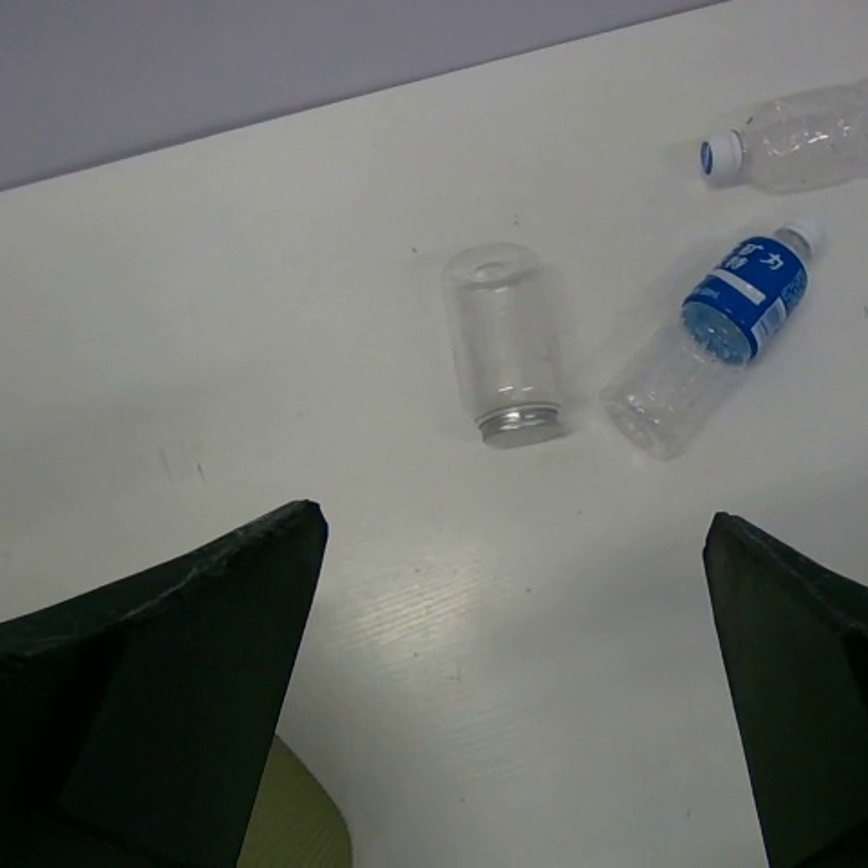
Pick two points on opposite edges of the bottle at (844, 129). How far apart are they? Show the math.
Physical size ~ 7.0 cm
Edge pixels: (835, 87), (855, 175)
Apparent size = sqrt((855 - 835)**2 + (175 - 87)**2) = 90 px
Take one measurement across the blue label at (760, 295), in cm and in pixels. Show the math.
Physical size ~ 5.7 cm
Edge pixels: (720, 263), (787, 316)
Apparent size = sqrt((787 - 720)**2 + (316 - 263)**2) = 85 px
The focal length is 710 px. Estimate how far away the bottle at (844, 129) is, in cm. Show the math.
Depth = focal length * physical size / apparent size = 710 * 7.0 / 90 = 55.2 cm
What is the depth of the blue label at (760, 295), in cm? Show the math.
Depth = focal length * physical size / apparent size = 710 * 5.7 / 85 = 47.6 cm
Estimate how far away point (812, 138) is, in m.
0.534
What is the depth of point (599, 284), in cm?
53.5
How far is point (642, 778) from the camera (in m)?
0.466
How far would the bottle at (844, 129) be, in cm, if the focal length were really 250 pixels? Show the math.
Depth = focal length * physical size / apparent size = 250 * 7.0 / 90 = 19.4 cm
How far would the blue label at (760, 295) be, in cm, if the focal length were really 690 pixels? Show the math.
Depth = focal length * physical size / apparent size = 690 * 5.7 / 85 = 46.3 cm
